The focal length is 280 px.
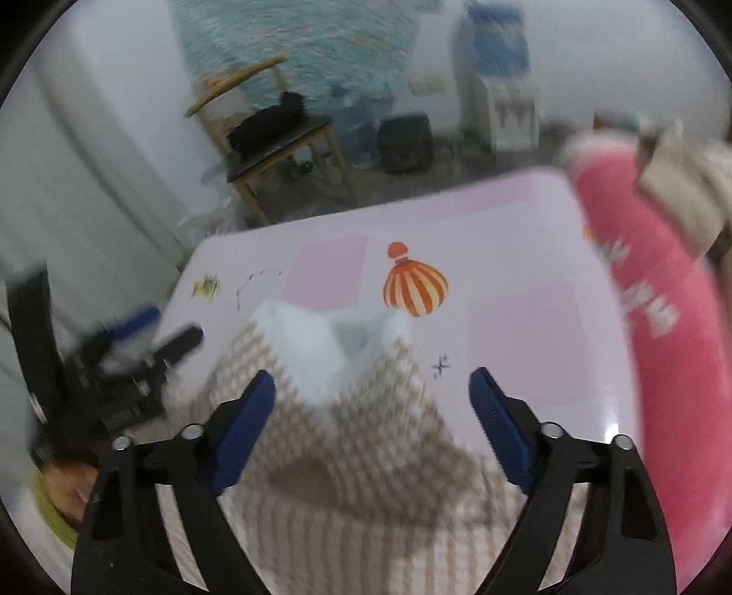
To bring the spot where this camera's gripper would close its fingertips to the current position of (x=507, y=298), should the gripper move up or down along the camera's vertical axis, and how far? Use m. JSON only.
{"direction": "up", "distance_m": 0.038}

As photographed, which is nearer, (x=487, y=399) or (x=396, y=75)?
(x=487, y=399)

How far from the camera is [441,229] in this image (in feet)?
0.89

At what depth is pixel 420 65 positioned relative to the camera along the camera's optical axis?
37.80 inches

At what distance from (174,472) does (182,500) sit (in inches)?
0.44

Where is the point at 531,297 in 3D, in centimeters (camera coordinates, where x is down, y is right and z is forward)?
(-0.2, 12.3, 19.2)

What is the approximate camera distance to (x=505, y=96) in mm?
983

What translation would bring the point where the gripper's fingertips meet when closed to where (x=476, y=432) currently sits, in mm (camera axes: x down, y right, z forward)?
(47, 66, 28)

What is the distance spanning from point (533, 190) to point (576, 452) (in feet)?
0.85

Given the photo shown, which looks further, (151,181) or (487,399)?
(151,181)

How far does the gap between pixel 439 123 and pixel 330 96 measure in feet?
1.76

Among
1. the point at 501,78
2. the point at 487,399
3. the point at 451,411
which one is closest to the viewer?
the point at 487,399

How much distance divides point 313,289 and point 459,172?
117.9 centimetres

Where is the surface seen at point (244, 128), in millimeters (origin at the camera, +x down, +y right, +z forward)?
(-579, -424, 766)

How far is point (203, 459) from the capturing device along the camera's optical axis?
6.1 cm

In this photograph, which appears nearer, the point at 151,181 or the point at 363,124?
the point at 151,181

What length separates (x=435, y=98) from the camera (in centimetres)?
103.9

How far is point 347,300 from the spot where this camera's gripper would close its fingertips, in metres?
0.14

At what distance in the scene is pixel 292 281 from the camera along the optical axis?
0.30 m

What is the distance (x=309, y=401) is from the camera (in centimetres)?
18.8

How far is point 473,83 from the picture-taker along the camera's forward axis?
3.118 feet

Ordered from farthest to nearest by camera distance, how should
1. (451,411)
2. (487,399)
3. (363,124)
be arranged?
(363,124) > (451,411) > (487,399)

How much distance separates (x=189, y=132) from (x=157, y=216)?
461 mm

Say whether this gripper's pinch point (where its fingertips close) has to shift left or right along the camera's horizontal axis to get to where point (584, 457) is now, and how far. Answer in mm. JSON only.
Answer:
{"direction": "right", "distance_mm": 60}

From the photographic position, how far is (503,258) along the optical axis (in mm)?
222

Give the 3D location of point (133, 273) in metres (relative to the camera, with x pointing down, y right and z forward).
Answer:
(-0.133, -1.169, 1.049)

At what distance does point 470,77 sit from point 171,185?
1451 millimetres
